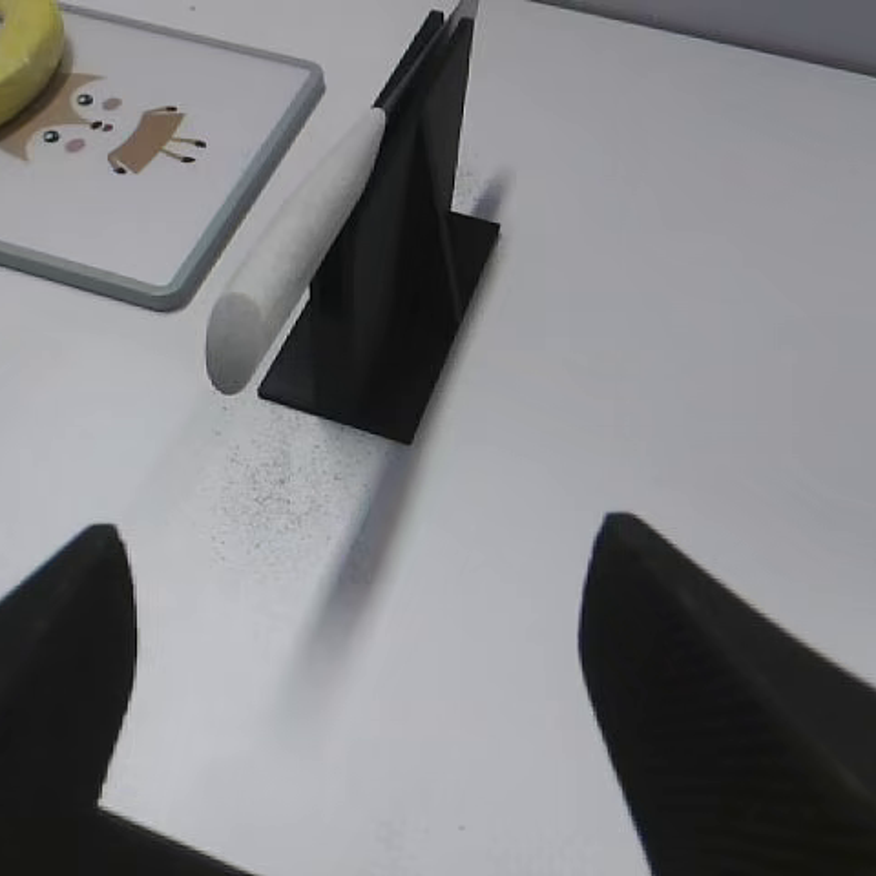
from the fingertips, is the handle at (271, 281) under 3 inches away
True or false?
False
